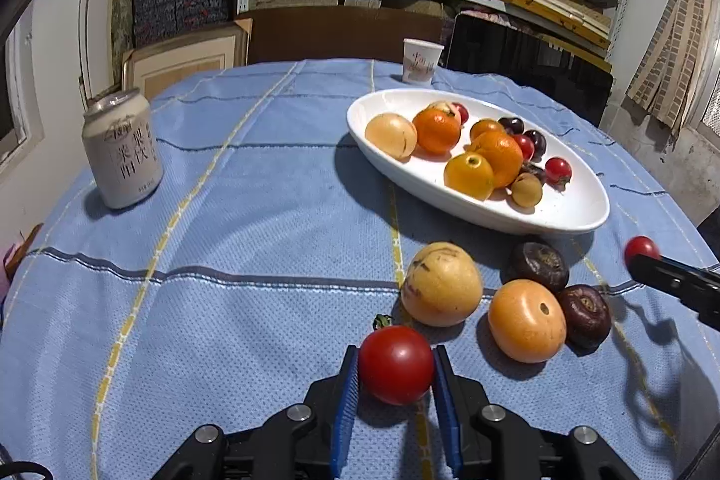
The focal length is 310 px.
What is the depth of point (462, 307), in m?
0.14
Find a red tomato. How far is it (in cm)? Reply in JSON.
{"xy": [397, 365], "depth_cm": 10.6}
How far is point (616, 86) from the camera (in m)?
1.16
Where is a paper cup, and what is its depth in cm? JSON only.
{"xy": [422, 61], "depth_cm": 43.5}
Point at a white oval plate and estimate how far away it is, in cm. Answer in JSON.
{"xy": [574, 211], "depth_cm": 24.5}
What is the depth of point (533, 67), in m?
1.11
